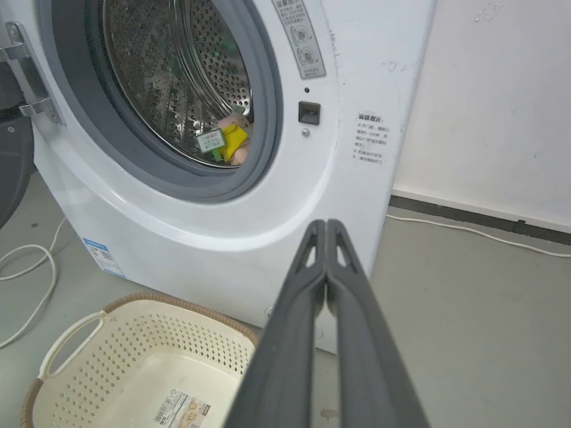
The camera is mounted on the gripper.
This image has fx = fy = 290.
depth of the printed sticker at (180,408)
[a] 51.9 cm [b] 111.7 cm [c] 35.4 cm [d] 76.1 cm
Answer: [a] 51.9 cm
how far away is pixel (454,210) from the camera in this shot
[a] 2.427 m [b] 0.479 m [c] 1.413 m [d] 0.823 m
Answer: [d] 0.823 m
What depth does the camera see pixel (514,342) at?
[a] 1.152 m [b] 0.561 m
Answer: [b] 0.561 m
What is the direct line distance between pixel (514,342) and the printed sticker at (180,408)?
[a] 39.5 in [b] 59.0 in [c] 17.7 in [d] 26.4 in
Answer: [d] 26.4 in
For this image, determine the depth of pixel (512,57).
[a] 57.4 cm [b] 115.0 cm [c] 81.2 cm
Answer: [a] 57.4 cm
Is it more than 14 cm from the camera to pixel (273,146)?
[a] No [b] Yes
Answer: [b] Yes
